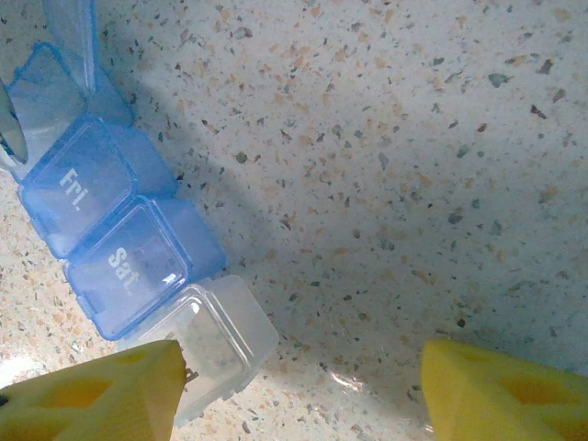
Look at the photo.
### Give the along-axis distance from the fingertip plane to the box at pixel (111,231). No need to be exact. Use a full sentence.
Depth-wise, along the approach, the box at pixel (111,231) lies in front of the fingers by 0.02m.

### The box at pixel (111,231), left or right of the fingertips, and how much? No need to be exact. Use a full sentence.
Seen from the wrist camera, the box at pixel (111,231) is offset from the fingertips by 0.05m left.

